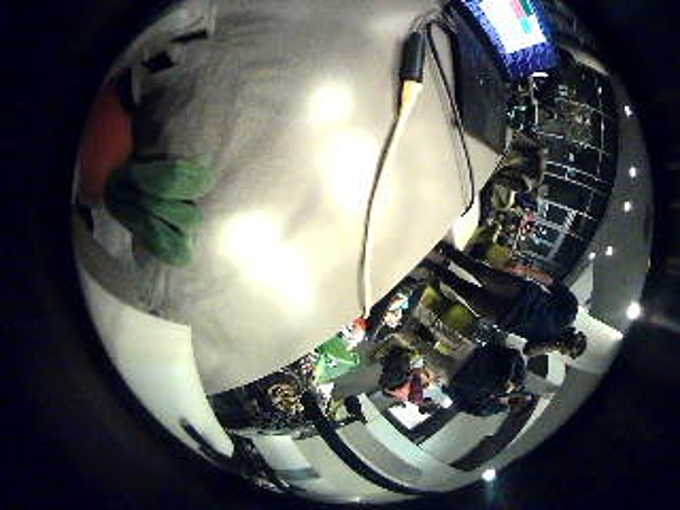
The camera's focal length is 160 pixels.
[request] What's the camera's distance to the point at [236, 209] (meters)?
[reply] 0.084 meters
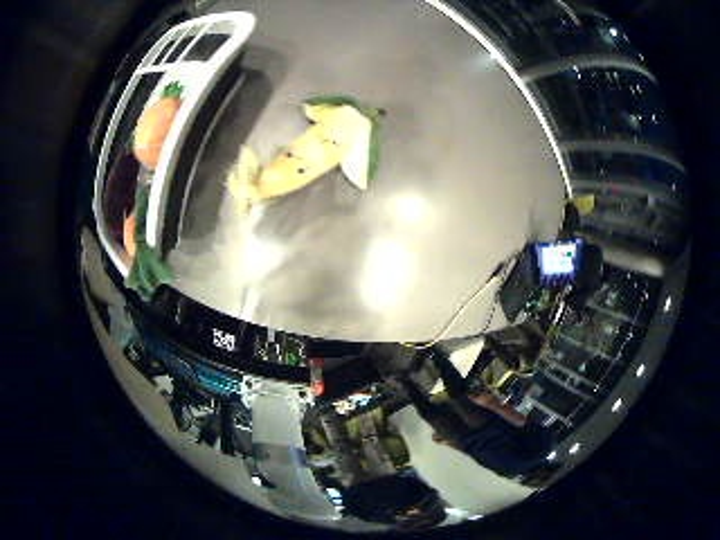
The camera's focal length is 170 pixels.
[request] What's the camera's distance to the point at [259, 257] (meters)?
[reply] 0.230 meters
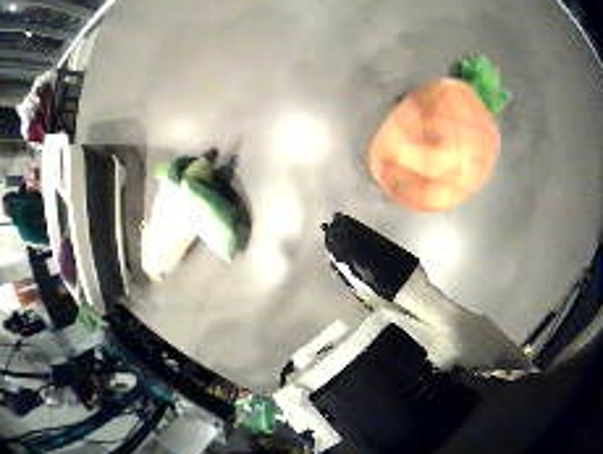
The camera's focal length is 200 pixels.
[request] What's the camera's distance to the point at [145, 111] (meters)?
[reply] 0.228 meters
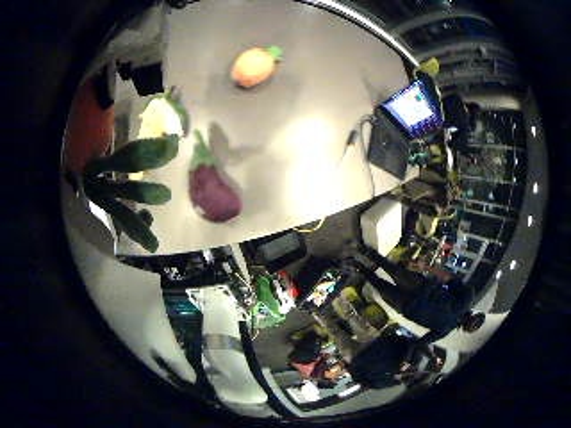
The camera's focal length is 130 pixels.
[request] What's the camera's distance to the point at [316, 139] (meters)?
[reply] 0.396 meters
